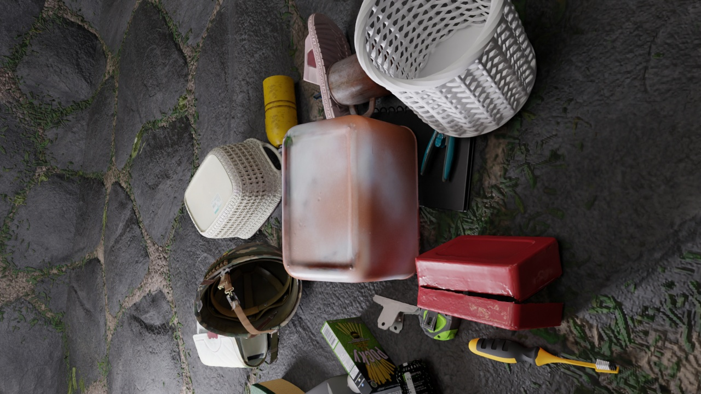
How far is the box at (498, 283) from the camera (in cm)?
66.3
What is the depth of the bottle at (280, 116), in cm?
110.1
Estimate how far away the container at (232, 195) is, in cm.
116.4
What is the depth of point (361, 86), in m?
0.846
